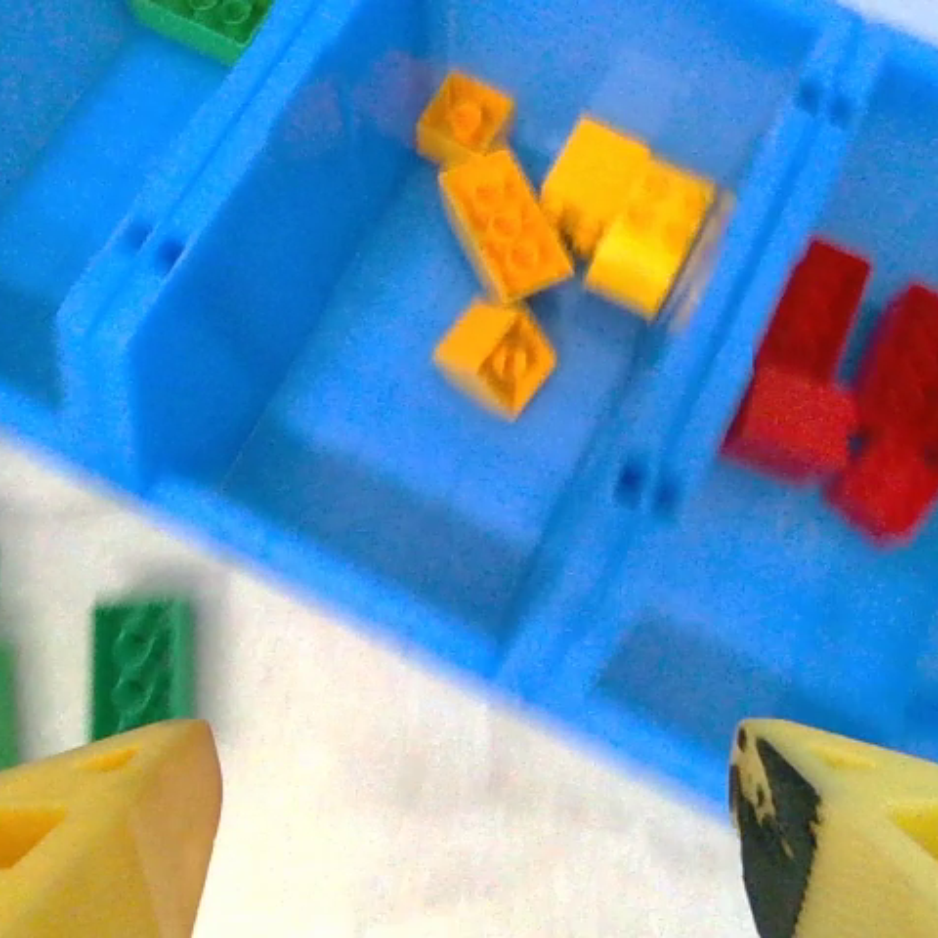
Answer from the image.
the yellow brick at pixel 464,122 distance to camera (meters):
0.327
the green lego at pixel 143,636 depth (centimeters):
27.7
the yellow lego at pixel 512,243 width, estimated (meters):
0.034
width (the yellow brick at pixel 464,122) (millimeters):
34
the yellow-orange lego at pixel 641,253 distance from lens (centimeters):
29.6
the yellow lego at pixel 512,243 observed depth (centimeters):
31.3
